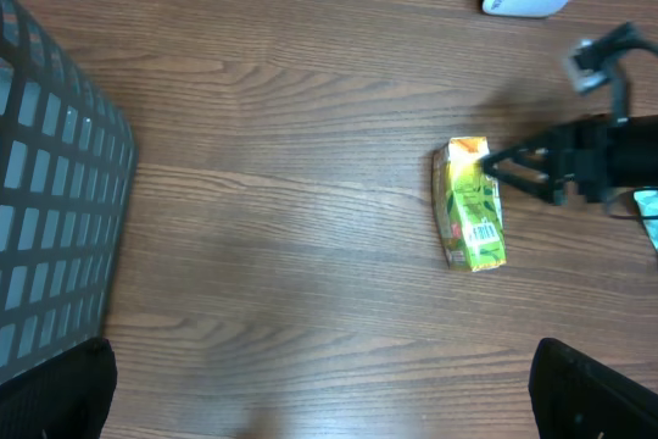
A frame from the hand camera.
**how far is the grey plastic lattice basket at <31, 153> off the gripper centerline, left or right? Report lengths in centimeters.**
Left by 16.7 cm.

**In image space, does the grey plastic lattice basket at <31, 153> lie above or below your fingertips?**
Above.

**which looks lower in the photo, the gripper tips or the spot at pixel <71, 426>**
The spot at pixel <71, 426>.

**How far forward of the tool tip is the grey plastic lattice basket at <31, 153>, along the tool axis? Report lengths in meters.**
0.153 m.

